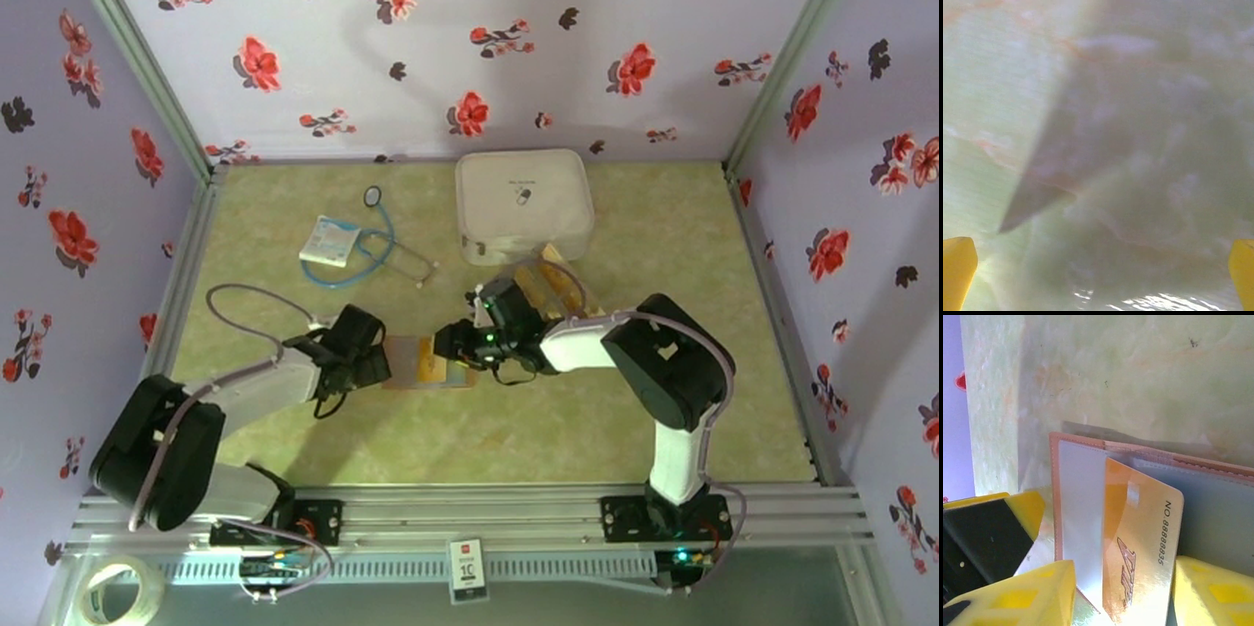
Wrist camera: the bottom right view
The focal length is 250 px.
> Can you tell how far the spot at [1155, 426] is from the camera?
10.7cm
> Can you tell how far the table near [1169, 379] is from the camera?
9.8cm
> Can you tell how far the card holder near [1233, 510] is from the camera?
8.1cm
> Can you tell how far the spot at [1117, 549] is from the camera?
11.8cm
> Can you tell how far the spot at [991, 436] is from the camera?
35.1cm
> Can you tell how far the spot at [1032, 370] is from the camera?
21.1cm
